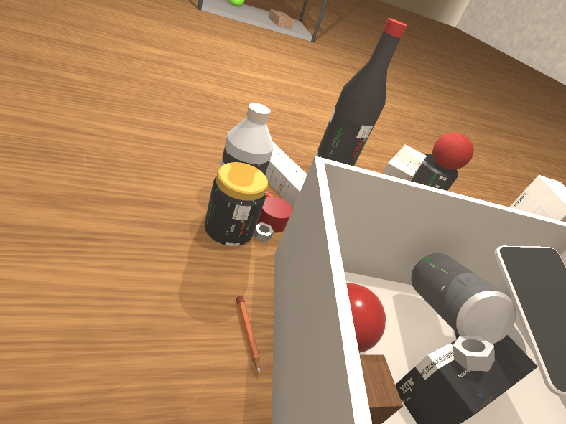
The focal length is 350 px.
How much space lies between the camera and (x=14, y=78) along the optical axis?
657 mm

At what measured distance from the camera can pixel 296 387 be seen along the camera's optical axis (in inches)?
11.50

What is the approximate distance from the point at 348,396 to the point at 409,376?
0.21 m

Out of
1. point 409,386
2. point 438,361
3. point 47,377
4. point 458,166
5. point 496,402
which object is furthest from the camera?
point 458,166

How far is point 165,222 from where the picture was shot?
494 millimetres

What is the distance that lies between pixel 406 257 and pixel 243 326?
0.25 m

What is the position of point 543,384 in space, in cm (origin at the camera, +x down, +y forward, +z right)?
(23.1, 46.9, 34.9)

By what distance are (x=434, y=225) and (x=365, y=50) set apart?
1.62 metres

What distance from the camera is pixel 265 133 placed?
0.48 metres

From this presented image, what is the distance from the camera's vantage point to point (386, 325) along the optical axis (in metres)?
0.47

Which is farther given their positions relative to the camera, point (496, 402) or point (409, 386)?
point (496, 402)

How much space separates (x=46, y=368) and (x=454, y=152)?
0.61 meters

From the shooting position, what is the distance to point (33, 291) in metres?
0.37

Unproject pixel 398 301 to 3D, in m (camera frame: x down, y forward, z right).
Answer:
(0.130, 0.506, 0.167)

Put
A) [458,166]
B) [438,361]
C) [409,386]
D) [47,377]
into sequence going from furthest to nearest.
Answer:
[458,166]
[409,386]
[438,361]
[47,377]

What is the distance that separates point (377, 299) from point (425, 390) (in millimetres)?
101

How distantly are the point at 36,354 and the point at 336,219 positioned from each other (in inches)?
13.64

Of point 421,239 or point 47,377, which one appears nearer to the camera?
point 47,377

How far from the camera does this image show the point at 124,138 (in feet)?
2.02

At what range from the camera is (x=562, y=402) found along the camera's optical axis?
1.489 ft

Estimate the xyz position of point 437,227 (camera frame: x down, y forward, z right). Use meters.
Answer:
(0.020, 0.465, 0.205)

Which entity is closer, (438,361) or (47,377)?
(47,377)

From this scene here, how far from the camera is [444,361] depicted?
13.91 inches
